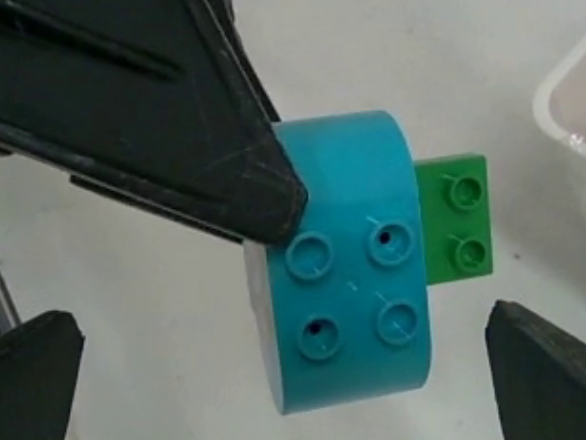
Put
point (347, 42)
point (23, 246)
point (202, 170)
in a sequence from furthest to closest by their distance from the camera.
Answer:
point (23, 246), point (347, 42), point (202, 170)

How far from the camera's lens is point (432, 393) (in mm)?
307

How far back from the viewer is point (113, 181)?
0.138 m

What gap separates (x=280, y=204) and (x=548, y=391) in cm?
5.6

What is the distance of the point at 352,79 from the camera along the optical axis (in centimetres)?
38.7

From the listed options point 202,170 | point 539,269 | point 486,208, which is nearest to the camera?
point 202,170

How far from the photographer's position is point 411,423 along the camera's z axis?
0.306 metres

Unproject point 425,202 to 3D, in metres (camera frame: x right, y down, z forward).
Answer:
(0.032, -0.004, 0.183)

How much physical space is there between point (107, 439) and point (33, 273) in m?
0.110

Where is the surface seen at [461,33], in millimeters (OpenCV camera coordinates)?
(84, -93, 373)

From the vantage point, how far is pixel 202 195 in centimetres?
13.7

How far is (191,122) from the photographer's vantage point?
0.139m

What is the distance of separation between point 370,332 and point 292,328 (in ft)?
0.050

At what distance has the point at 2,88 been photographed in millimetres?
143

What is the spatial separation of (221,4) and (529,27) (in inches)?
8.01

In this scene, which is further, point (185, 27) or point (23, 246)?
point (23, 246)

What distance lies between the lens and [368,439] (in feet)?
1.015

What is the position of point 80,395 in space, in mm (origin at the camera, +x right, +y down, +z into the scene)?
(-105, 86, 372)

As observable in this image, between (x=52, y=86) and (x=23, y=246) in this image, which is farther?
(x=23, y=246)

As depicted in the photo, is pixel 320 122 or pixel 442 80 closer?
pixel 320 122

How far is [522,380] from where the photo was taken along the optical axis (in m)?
0.124

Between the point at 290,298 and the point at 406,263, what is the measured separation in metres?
0.024

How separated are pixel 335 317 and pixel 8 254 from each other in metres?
0.330
